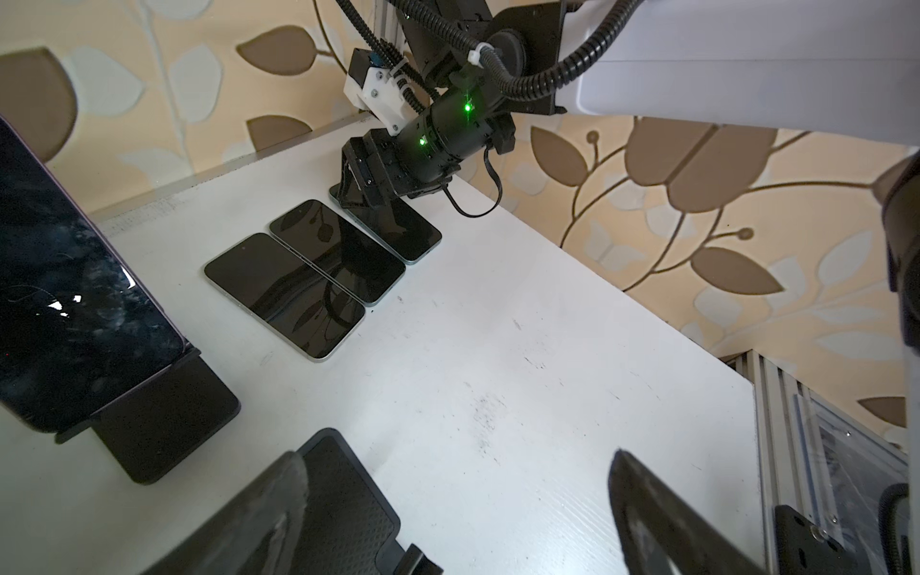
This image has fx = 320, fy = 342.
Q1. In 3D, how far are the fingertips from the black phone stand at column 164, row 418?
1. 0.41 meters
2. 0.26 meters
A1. 2

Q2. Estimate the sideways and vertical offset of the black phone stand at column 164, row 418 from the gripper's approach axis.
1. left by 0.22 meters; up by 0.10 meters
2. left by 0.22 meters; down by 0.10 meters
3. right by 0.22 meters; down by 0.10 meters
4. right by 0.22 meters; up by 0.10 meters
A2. 2

